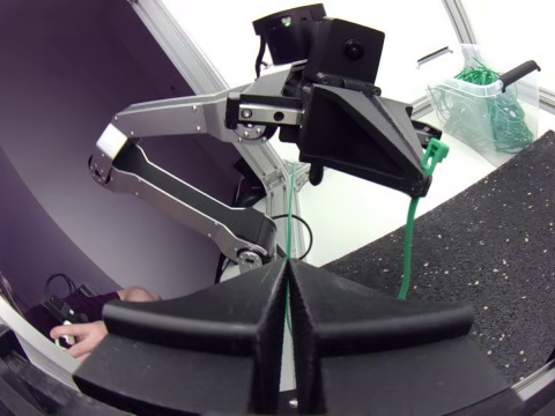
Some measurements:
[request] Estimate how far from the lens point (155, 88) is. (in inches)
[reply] 92.5
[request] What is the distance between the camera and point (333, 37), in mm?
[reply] 150
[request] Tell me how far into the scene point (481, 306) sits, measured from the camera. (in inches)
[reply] 9.1
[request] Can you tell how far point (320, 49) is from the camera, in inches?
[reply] 6.3
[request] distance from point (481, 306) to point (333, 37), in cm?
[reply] 33.0
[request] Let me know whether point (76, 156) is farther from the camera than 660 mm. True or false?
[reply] True.
